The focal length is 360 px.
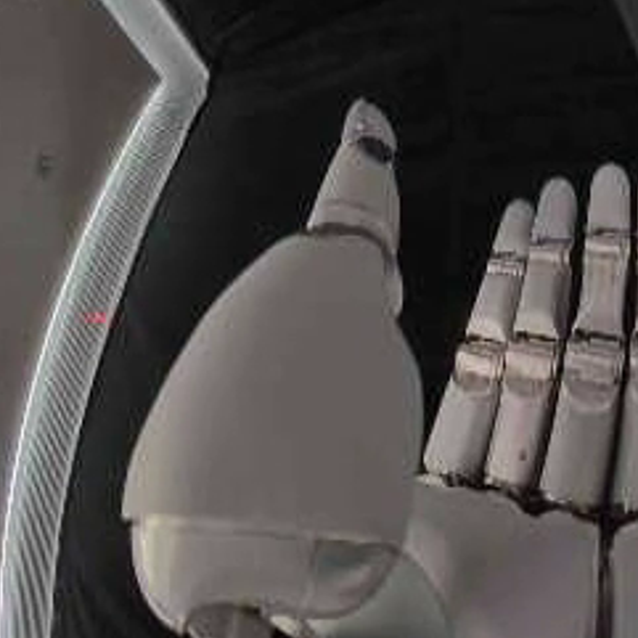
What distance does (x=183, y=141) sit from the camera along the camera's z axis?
162.2 cm

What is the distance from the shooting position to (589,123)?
634 mm

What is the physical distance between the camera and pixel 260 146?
4.102ft

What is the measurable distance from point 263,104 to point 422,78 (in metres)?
0.665

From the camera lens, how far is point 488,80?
0.820 metres

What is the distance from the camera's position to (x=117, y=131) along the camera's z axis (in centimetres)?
143.1

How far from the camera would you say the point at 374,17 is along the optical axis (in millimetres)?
1168

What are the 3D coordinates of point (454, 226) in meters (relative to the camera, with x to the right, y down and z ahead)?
(0.302, -0.169, 0.763)

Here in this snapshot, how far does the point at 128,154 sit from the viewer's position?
1.467m

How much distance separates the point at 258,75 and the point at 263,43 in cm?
18.5

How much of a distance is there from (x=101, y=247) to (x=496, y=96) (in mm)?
1558

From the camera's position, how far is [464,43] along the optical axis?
89.9cm

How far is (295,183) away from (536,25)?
0.841 meters

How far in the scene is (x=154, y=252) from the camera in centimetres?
142.8

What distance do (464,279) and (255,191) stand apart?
749 mm

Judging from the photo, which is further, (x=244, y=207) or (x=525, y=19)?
(x=244, y=207)

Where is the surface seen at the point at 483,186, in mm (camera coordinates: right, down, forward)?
(374, -247, 749)

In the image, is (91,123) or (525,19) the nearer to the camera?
(525,19)

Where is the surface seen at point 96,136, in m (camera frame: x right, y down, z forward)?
(-0.999, -0.592, 1.373)

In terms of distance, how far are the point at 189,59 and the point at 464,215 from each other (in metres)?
1.585

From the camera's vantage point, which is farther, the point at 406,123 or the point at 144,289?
the point at 144,289
